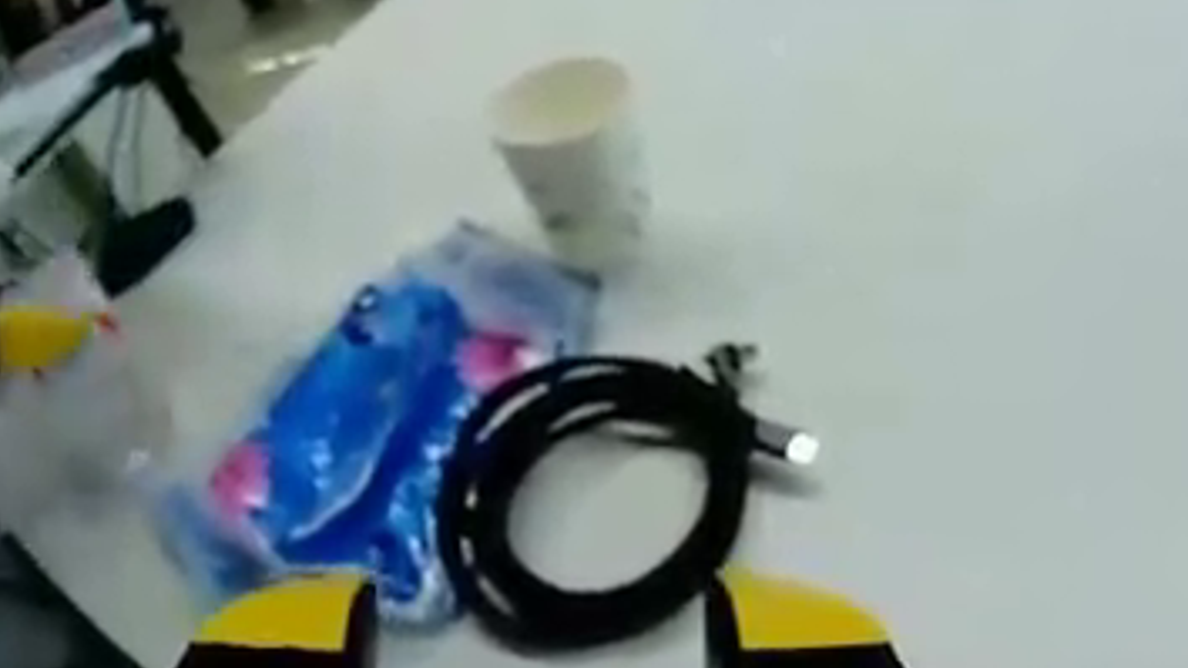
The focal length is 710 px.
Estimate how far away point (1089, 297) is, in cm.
20.9
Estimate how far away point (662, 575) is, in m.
0.197
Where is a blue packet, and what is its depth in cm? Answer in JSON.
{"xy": [323, 488], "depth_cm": 24.2}
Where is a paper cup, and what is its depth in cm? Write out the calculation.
Location: (562, 119)
Edge pixels: (513, 177), (639, 156)
Size in the image = sqrt((639 - 513)**2 + (177 - 156)**2) = 128 px
Real size ~ 5.2 cm
Distance from the camera = focal length * real size / size in the image = 710 * 5.2 / 128 = 28.8 cm
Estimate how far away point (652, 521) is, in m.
0.222
